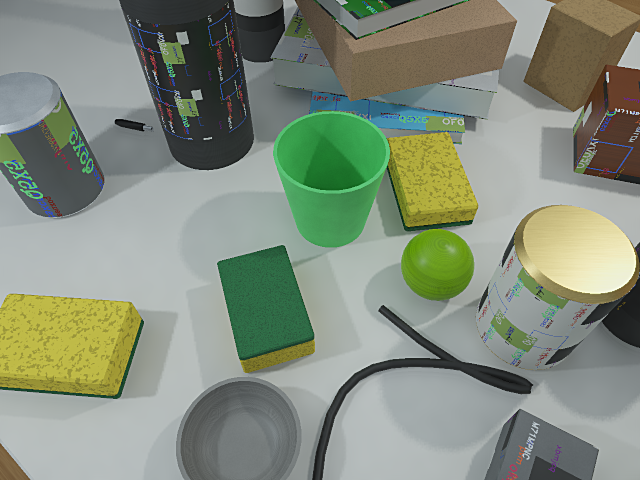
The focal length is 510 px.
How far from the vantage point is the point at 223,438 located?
1.142 feet

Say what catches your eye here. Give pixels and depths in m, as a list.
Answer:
- sponge [430,182]: 0.455 m
- bowl [239,433]: 0.350 m

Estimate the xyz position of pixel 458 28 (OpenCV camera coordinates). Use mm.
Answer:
(126, -193, 462)

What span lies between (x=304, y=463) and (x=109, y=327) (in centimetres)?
16.9

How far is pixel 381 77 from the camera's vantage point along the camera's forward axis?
18.61 inches

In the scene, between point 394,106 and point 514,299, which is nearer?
point 514,299

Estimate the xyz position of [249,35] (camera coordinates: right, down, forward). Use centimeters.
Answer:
(-8.1, -23.4, 57.9)

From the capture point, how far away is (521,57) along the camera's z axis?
60.8cm

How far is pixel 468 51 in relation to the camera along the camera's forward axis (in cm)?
48.1

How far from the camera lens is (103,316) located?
14.65 inches

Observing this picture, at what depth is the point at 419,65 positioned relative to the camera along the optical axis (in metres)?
0.476

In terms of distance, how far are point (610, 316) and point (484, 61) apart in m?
0.266

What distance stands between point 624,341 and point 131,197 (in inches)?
17.27

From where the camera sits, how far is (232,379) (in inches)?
13.82

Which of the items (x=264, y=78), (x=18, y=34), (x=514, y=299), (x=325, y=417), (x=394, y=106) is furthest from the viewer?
(x=18, y=34)

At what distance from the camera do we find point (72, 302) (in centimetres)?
37.9

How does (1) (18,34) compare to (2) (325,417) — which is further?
(1) (18,34)

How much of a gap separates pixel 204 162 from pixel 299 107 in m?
0.131
